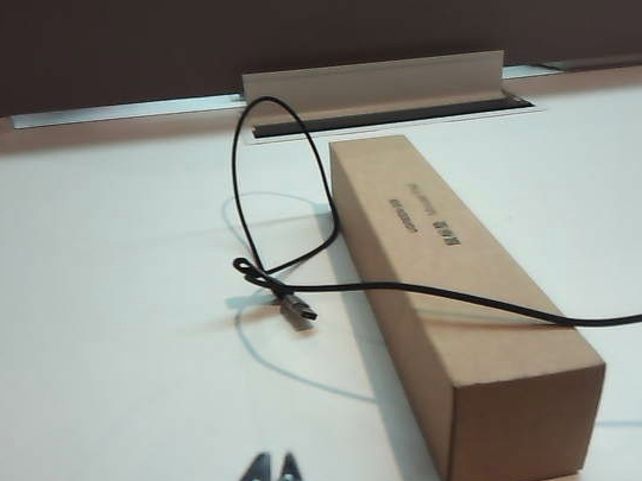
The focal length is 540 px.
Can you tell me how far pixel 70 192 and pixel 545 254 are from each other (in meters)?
0.45

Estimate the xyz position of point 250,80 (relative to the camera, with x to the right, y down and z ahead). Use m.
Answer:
(-0.093, -0.211, 0.720)

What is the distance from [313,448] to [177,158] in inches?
17.14

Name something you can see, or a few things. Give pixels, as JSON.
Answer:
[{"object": "cable", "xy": [628, 321]}]

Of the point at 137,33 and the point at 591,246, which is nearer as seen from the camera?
the point at 591,246

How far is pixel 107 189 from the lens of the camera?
557mm

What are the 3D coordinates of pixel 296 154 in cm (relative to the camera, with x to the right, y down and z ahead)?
(-2.8, -9.7, 61.8)

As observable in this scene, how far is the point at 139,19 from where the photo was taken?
0.69m

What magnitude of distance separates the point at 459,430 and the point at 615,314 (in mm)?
185

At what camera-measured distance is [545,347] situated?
22.8cm

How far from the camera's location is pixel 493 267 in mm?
281

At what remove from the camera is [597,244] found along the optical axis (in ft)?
1.38

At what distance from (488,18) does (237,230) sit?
1.748ft

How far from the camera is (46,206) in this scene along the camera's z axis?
0.53 m

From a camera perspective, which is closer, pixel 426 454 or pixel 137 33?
pixel 426 454

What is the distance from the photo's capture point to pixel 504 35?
794 millimetres

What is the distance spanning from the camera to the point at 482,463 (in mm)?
234

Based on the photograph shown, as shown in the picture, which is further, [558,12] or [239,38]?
[558,12]
